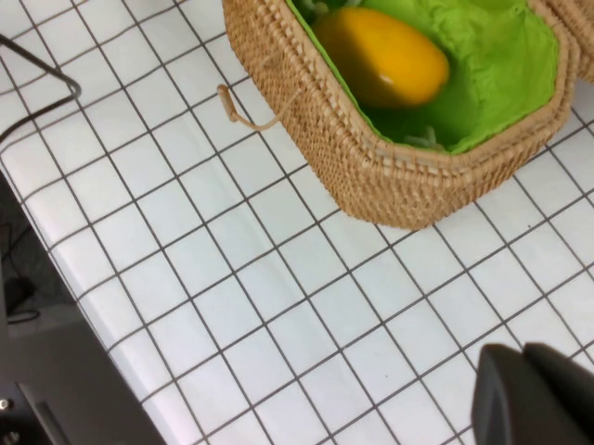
In terms of distance to the camera, which is greater: the surface at (463, 428) or the surface at (535, 409)?
Answer:
the surface at (463, 428)
In terms of distance to the camera, which is greater: the surface at (539, 413) or the surface at (510, 339)?
Answer:
the surface at (510, 339)
distance the surface at (463, 428) and the surface at (539, 413)
Give it in cm.
Answer:
Somewhere around 33.4 cm.
Please determine how far apart the surface at (535, 409) and the surface at (510, 339) are. Give it in cm.
Answer:
Approximately 34.1 cm.
